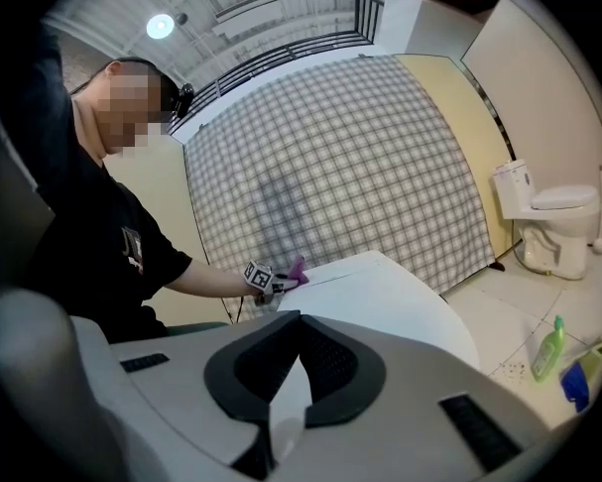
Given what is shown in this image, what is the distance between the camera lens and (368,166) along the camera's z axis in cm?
72.9

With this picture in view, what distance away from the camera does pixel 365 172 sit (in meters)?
0.735

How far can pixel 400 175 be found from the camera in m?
0.701

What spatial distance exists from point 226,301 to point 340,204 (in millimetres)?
1050

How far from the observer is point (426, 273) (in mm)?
704

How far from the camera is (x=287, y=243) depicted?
852mm

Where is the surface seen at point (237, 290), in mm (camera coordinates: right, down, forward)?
(-215, 167, 474)

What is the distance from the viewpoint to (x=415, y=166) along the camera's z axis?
0.679 m

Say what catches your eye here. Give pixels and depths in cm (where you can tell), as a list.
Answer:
- lid [564,196]
- cloth [296,272]: 57.9 cm

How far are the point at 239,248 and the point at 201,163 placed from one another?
2.480 feet

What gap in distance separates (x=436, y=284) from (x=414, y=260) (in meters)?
0.233

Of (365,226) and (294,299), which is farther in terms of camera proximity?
(365,226)

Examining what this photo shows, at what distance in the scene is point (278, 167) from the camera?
82.5 cm

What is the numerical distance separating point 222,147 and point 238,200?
0.452m

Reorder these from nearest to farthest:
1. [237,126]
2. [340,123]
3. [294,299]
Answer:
1. [294,299]
2. [340,123]
3. [237,126]

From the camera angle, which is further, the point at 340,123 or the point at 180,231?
the point at 180,231

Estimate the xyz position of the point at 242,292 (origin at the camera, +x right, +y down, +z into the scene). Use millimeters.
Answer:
(-201, 176, 483)

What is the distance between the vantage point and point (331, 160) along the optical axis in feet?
2.498
